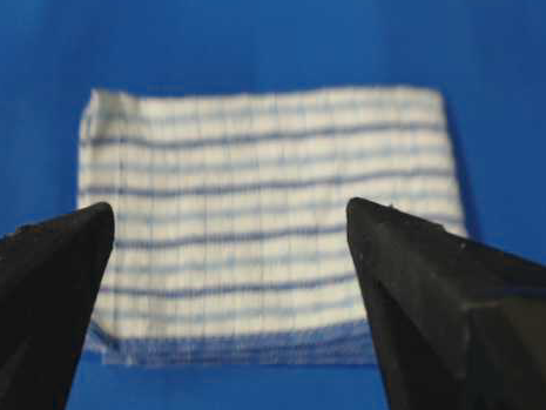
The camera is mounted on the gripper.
Determine whether the spot at pixel (544,318) is positioned at a distance of less than 0.04m from the camera. (Y/N)
Answer: N
closest to cam between the spot at pixel (301,357) and the spot at pixel (250,91)?
Answer: The spot at pixel (301,357)
Let me know the depth of the spot at pixel (249,251).
Answer: Approximately 0.354m
